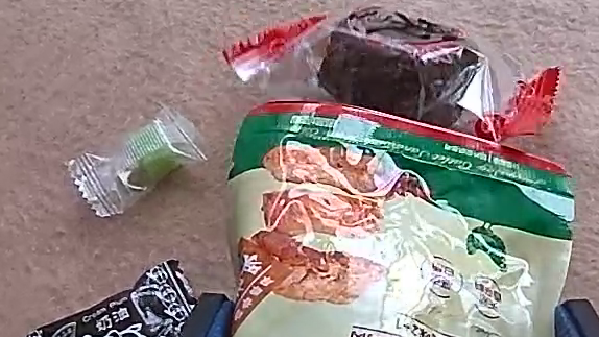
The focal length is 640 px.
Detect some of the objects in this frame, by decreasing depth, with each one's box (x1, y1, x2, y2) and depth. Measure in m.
- clear red wrapped snack: [224, 8, 560, 140]; 0.170 m
- black candy packet: [317, 8, 503, 131]; 0.170 m

